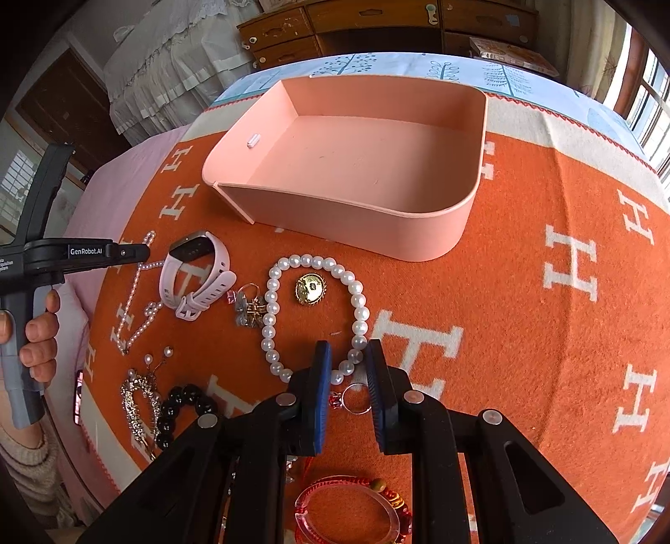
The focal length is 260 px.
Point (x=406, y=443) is 5.4 cm above the table.
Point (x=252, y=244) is 0.0 cm above the table.
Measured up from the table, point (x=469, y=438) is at 5.3 cm.
